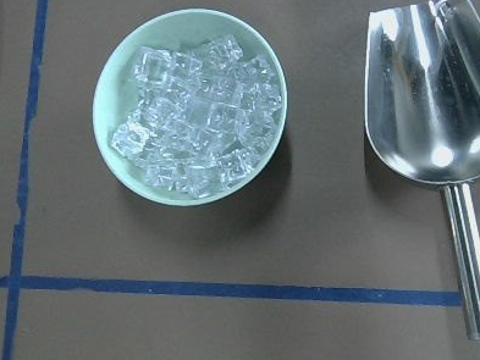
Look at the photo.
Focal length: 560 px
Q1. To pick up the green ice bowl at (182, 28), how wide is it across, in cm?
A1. 13.5 centimeters.

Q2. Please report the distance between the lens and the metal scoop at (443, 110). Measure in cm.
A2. 38.1 centimeters.

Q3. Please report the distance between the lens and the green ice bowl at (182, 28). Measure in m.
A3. 0.398 meters.

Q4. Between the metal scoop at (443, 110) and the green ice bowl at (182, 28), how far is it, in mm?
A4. 190 millimeters.

